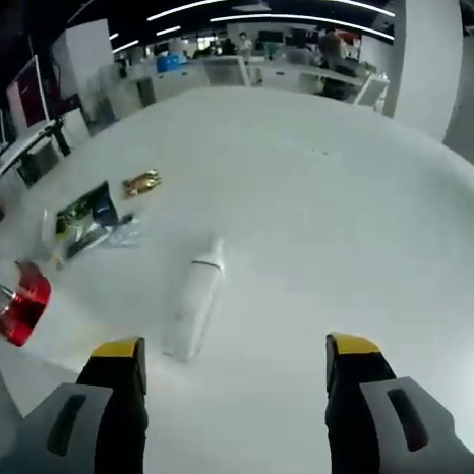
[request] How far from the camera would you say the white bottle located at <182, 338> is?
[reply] The white bottle located at <182, 338> sits about 144 mm away.
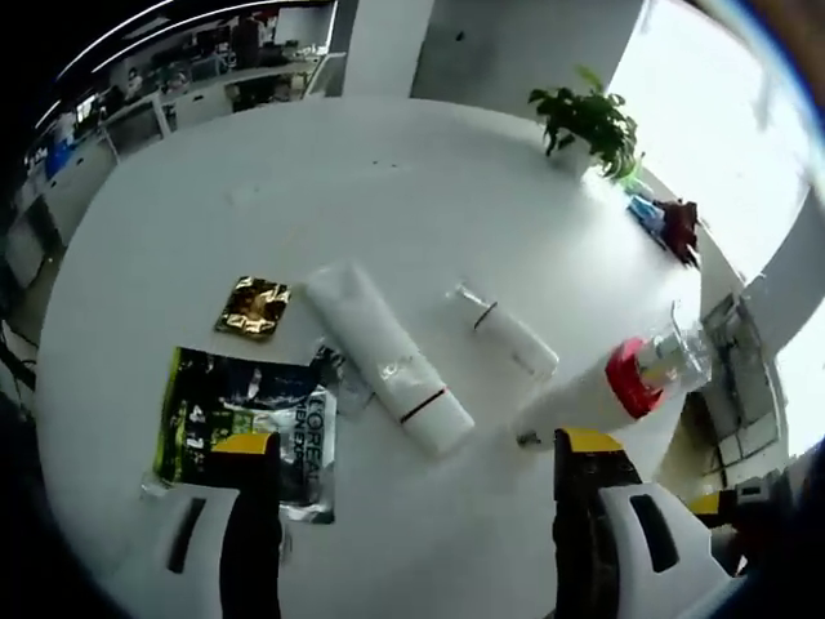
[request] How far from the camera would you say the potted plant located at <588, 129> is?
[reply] The potted plant located at <588, 129> sits about 521 mm away.
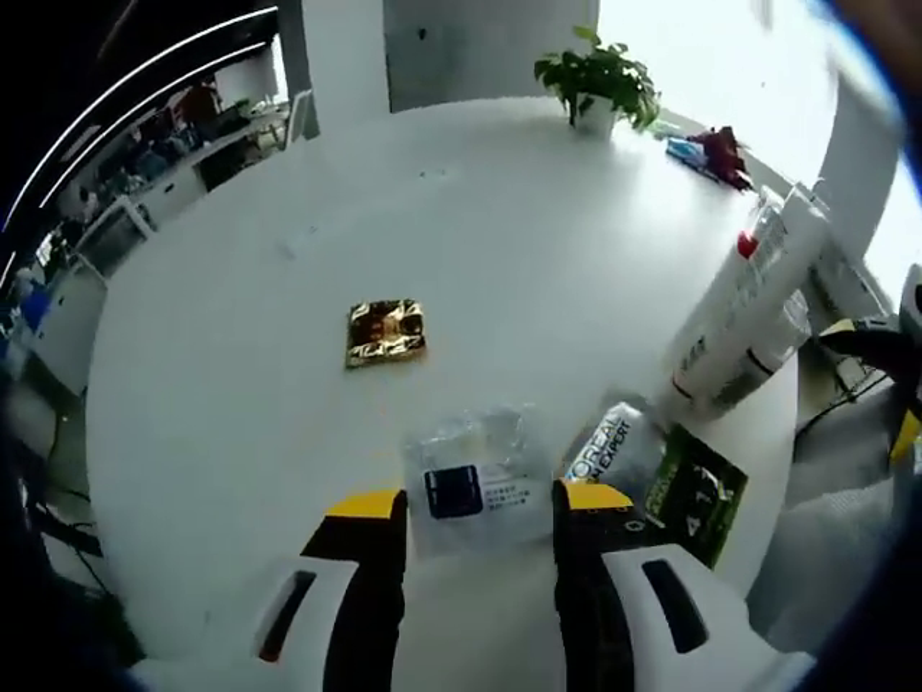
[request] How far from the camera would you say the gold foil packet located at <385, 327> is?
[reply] The gold foil packet located at <385, 327> sits about 241 mm away.
